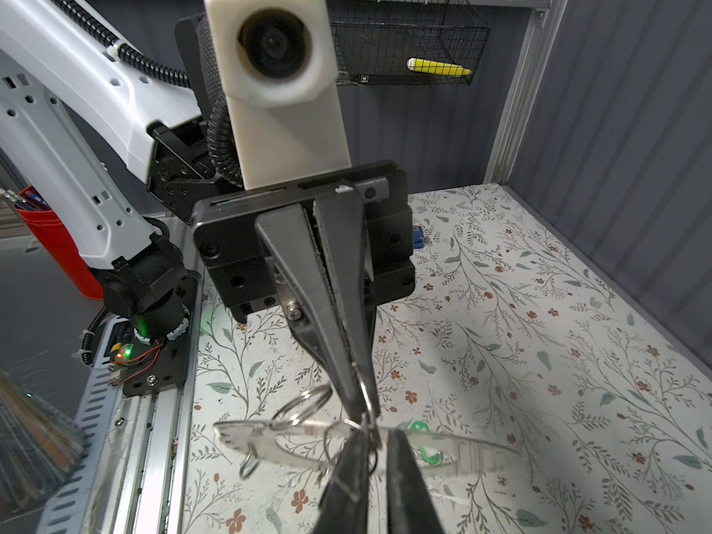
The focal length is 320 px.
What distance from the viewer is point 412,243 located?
179 millimetres

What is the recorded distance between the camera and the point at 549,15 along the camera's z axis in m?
0.627

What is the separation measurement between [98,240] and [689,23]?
818mm

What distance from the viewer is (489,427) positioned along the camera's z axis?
39.6cm

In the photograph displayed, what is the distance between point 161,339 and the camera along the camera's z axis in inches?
18.86

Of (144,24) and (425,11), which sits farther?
(425,11)

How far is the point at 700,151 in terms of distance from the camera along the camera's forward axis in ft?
1.433

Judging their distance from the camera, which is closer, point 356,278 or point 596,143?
point 356,278

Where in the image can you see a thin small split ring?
(325, 444)

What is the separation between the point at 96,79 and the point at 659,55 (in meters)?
0.722

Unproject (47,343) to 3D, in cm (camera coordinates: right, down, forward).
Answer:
(-43.2, 10.2, 49.1)

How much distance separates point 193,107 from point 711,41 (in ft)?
2.155

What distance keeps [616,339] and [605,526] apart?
265mm

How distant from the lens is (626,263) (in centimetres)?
57.1

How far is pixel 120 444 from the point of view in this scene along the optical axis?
39.3 cm

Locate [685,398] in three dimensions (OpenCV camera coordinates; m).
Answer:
(0.459, 0.172, 0.415)

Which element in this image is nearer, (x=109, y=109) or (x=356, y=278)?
(x=356, y=278)

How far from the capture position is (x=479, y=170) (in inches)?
33.62

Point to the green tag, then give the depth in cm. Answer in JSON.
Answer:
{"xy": [430, 460], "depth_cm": 37.0}
